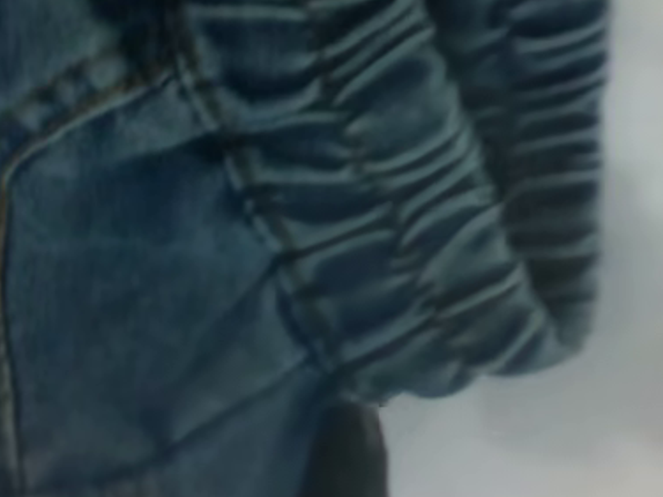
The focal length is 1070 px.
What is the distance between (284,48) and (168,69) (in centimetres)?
2.1

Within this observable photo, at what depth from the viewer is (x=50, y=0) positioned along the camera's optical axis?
7.23 inches

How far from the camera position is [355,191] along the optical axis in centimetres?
18.0

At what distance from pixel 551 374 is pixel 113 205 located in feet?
0.31

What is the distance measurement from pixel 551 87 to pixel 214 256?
6.6cm

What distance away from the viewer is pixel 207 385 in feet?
0.67

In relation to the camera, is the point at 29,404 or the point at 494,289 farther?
the point at 29,404

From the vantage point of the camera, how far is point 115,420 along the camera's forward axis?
21.2cm

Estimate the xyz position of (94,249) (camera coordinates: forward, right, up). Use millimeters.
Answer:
(202, -45, 0)

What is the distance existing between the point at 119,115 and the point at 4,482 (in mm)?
87

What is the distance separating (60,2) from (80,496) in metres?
0.10

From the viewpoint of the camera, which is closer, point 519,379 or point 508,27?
point 508,27

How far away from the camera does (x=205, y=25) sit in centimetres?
17.6

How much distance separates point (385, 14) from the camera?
171mm

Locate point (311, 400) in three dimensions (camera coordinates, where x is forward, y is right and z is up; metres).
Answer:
(0.200, -0.004, -0.028)

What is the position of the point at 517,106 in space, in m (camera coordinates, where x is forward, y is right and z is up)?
(0.184, 0.031, 0.024)

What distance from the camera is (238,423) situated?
204 mm

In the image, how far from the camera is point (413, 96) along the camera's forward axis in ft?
0.57

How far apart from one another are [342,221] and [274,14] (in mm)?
37

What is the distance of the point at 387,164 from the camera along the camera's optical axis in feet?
0.58

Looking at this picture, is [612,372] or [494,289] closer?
[494,289]
